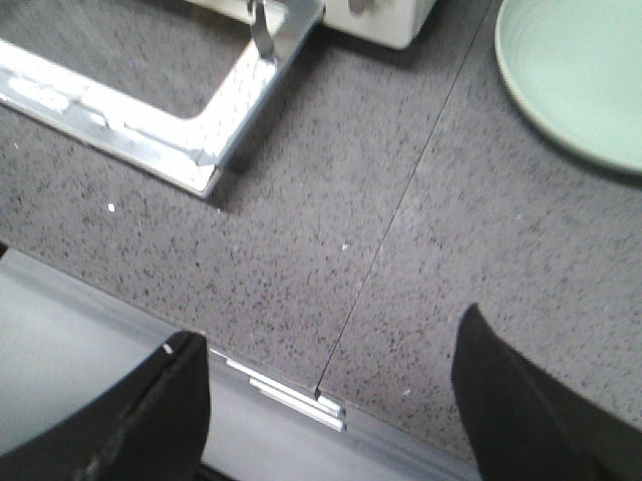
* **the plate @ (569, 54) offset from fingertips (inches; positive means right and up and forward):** 7.0, 2.5, 11.4
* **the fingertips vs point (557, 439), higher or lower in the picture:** higher
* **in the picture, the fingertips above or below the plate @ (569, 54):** below
